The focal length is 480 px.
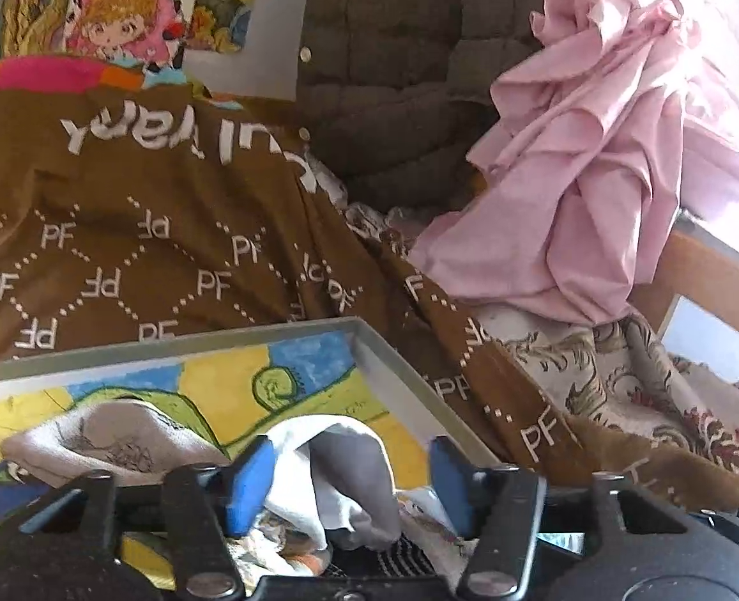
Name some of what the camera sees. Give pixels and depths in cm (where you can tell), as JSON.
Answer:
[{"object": "dark quilted jacket", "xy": [411, 20], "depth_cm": 57.8}, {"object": "grey-and-white cloth", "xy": [347, 480]}, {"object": "beige cloth", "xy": [111, 445], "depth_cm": 18.8}, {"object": "pink cloth", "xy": [596, 173], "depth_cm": 37.8}, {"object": "shallow box", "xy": [398, 368], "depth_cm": 34.6}, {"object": "brown blanket", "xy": [92, 224], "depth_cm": 37.2}]

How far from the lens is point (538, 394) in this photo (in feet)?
1.046

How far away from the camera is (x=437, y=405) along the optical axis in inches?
12.24

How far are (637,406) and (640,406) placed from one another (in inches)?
0.43

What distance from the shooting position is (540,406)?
310mm

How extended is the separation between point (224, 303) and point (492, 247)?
9.24 inches

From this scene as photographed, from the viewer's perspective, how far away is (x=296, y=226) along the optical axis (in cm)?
44.3

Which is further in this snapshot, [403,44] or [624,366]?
[403,44]

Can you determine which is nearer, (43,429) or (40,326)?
(43,429)

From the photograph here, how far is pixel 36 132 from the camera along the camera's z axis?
1.273 ft

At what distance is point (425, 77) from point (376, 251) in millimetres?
295

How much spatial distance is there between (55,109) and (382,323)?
42.7 centimetres

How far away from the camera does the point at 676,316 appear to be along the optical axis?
400 millimetres

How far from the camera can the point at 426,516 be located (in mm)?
206

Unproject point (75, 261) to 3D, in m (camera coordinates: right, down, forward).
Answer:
(-0.251, -0.038, 0.354)

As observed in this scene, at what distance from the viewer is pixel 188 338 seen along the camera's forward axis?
13.01 inches

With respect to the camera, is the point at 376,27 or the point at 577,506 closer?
the point at 577,506

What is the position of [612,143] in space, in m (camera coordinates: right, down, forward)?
(0.219, -0.145, 0.377)
